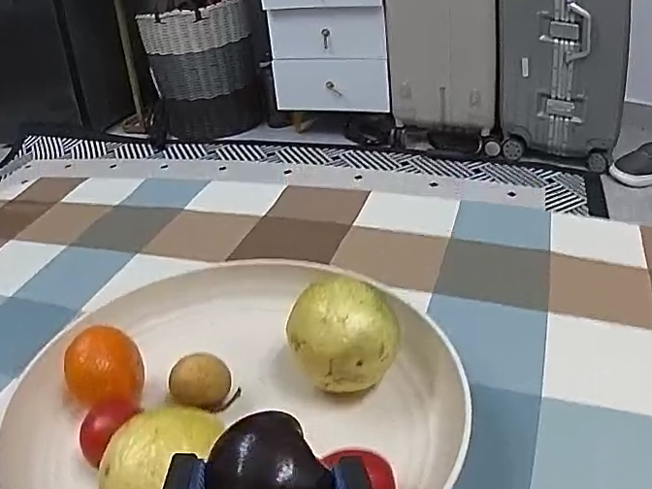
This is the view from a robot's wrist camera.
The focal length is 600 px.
<question>If a camera's view just spans the dark plum, would the yellow-green guava at that same distance fit inside it too?</question>
<answer>no</answer>
<question>If the robot must push one through a tight opening, which is the safer choice, the yellow-green guava or the dark plum?</question>
<answer>the dark plum</answer>
<question>An arrow drawn on the photo from the yellow-green guava to the small brown fruit at pixel 200,381 points which way horizontally, left or right?</question>
<answer>left</answer>
<question>Which side of the small brown fruit at pixel 200,381, left or right as the camera sees it, would you poke so that it slides farther from the yellow-green guava?</question>
<answer>right</answer>
<question>In a depth map where nearer surfaces are rendered brighter, which of the dark plum or the small brown fruit at pixel 200,381 would appear brighter?</question>
<answer>the dark plum</answer>
<question>Mirror this picture across its vertical midline: is the plate at pixel 433,379 now right or left of centre?</question>
<answer>left</answer>
